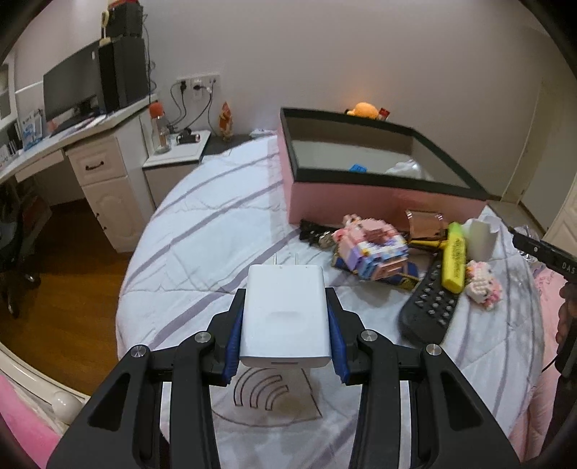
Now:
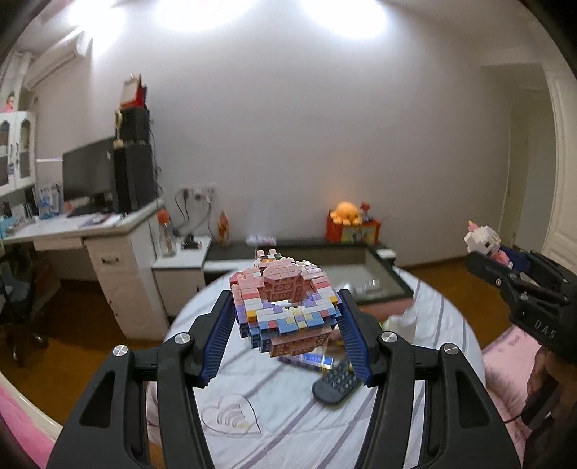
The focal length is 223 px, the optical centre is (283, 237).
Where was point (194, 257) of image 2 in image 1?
[190, 151]
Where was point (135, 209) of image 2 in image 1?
[124, 105]
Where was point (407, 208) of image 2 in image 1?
[427, 125]
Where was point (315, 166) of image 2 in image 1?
[334, 60]
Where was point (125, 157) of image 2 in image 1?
[113, 52]
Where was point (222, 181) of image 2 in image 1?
[226, 70]
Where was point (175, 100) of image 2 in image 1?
out of view
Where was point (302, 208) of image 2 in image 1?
[315, 102]
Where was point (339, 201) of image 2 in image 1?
[358, 101]
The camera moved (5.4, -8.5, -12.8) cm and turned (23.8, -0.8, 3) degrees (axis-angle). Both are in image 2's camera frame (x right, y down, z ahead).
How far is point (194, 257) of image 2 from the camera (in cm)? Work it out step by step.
In image 1: (190, 151)
Lens distortion: too large to triangulate
Depth by eye ≈ 117.6 cm
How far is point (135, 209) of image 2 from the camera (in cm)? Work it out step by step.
In image 1: (124, 105)
Lens distortion: too large to triangulate
Depth by eye ≈ 99.2 cm
